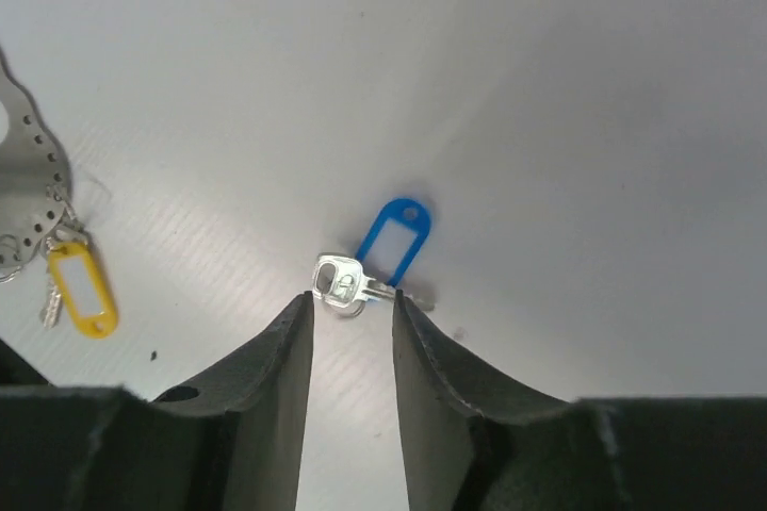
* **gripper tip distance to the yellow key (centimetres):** 14.7
